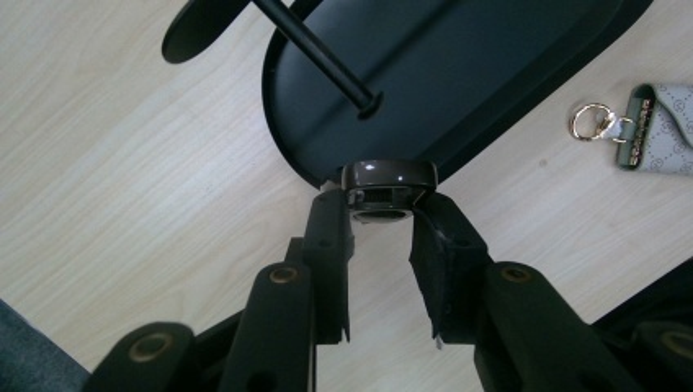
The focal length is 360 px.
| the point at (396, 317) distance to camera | 11.9 inches |
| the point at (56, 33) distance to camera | 9.4 inches |
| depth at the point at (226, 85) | 9.9 inches |
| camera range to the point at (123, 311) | 11.4 inches |
